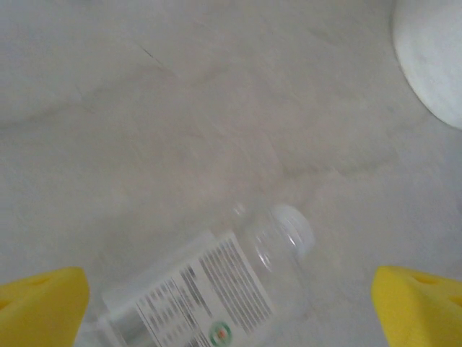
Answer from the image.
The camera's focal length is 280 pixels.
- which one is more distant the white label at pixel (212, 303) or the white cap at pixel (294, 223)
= white cap
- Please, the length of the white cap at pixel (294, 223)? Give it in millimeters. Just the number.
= 48
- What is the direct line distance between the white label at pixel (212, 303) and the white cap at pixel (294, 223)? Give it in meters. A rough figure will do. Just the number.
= 0.12
